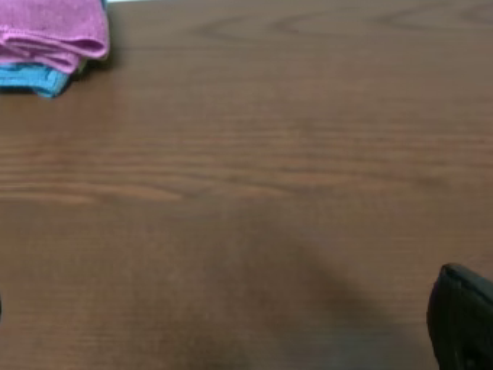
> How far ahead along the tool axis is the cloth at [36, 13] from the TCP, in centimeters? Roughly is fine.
About 34cm.
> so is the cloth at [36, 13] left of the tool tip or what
Yes.
